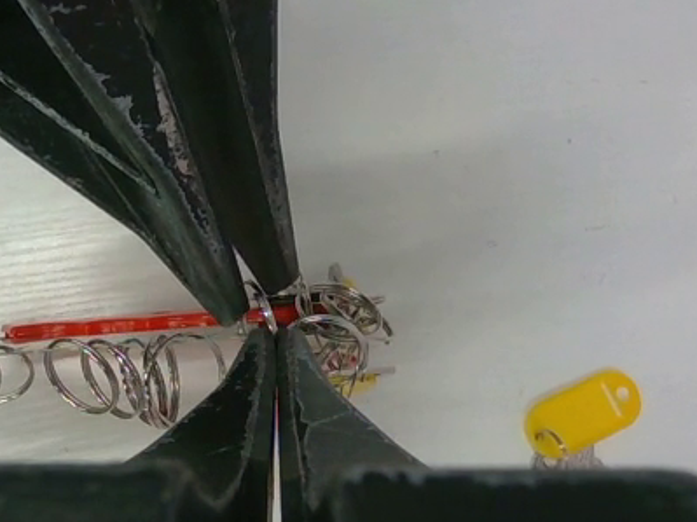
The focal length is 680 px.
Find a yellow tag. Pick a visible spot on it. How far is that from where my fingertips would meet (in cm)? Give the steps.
Where the fingertips would meet: at (278, 341), depth: about 14.9 cm
Yellow tag: at (587, 411), depth: about 25.8 cm
Ahead = object depth - fingertip depth = 25.8 - 14.9 = 10.9 cm
Right of the fingertips: about 11.6 cm
Down from the fingertips: about 3.9 cm
Total distance = sqrt(ahead^2 + right^2 + down^2) = sqrt(10.9^2 + 11.6^2 + 3.9^2) = 16.4 cm
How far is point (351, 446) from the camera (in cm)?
8.4
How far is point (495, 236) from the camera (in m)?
0.275
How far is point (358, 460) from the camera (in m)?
0.079
